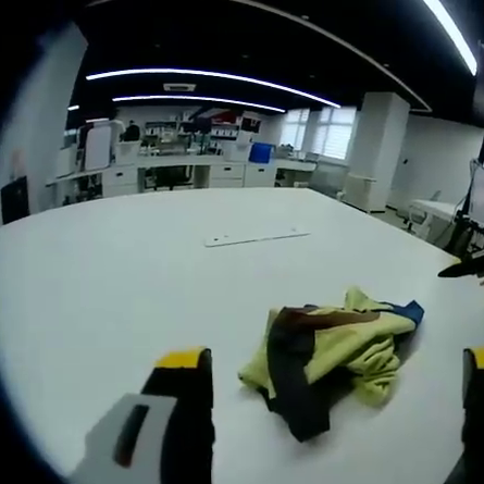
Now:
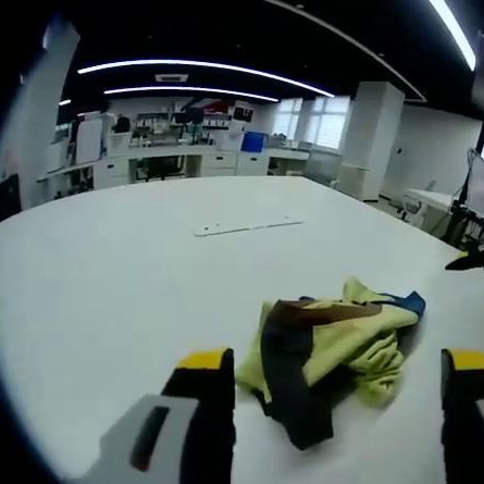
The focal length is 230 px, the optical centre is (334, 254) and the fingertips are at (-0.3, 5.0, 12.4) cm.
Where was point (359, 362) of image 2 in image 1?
[356, 364]
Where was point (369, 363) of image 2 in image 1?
[365, 365]
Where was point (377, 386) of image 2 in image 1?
[374, 387]
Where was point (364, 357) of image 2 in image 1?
[361, 359]
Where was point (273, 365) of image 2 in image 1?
[278, 365]
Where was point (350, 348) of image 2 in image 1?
[348, 351]
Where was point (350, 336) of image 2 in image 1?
[348, 340]
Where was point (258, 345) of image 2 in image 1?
[265, 347]
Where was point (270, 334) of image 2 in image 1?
[276, 337]
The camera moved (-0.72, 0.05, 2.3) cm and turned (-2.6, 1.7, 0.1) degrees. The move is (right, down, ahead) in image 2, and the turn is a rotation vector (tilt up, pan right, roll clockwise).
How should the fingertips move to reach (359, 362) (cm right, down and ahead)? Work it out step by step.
Match in image 1: (356, 364)
Lens distortion: large, but it mostly cancels out here
Corrected for the turn = (356, 364) rotated by (2.6, -1.7, -0.1) degrees = (349, 351)
Shift in y = 351 - 362 = -11 px
Pixels from centre = 351 - 254 = 97 px
Depth = (focal length * move down - pixels from centre * move ahead) / shift = (230 * 0.05 - 97 * 2.3) / (-11) = (11.5 - 223.1) / (-11) = -211.6 / (-11) = 19.2 cm
Right of the camera ~ 2.2 cm
Down from the camera ~ 9.8 cm
Offset = (right, down, depth) - fingertips = (2.2, 9.8, 19.2) - (-0.3, 5.0, 12.4) = (2.5, 4.8, 6.8) cm
Between the fingers? no
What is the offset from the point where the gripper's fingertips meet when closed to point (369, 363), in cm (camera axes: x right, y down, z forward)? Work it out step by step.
Match in image 1: (365, 365)
Lens distortion: large, but it mostly cancels out here
Corrected for the turn = (365, 365) rotated by (2.6, -1.7, -0.1) degrees = (358, 352)
Shift in x = 358 - 369 = -11 px
Pixels from centre = 358 - 334 = 24 px
Depth = (focal length * move right - pixels from centre * move ahead) / shift = (230 * (-0.72) - 24 * 2.3) / (-11) = (-165.6 - 55.2) / (-11) = -220.8 / (-11) = 20.1 cm
Right of the camera ~ 3.3 cm
Down from the camera ~ 10.5 cm
Offset = (right, down, depth) - fingertips = (3.3, 10.5, 20.1) - (-0.3, 5.0, 12.4) = (3.6, 5.5, 7.7) cm
Between the fingers? no
